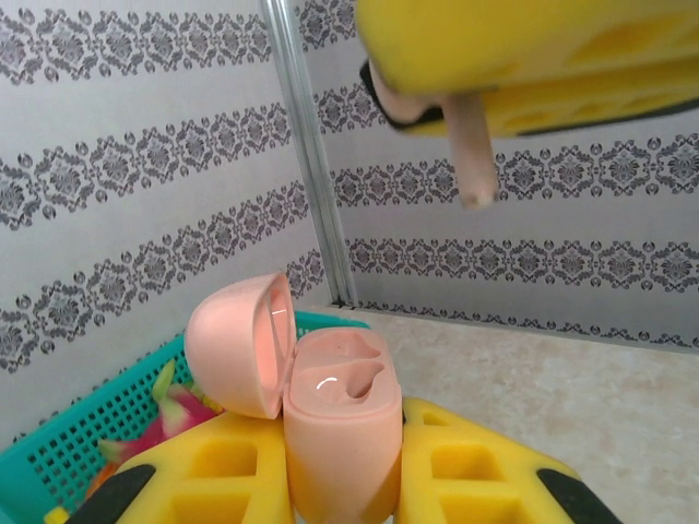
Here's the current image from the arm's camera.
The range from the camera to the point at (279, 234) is 75 centimeters.
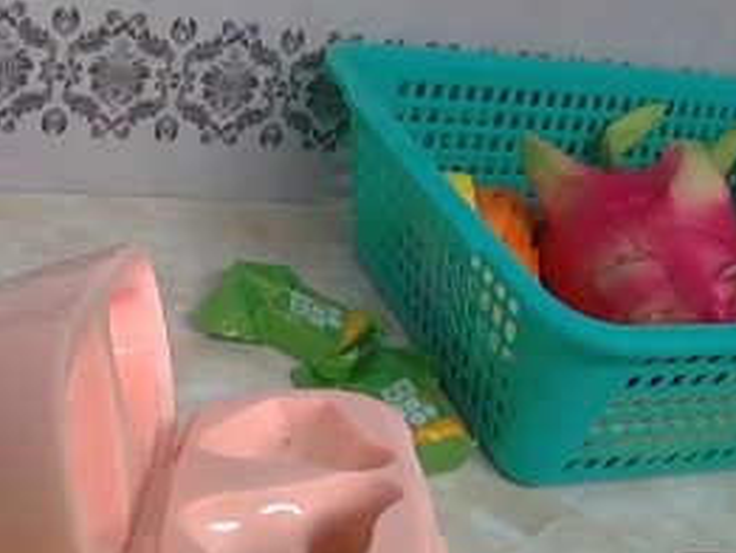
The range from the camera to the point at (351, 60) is 57 centimeters.
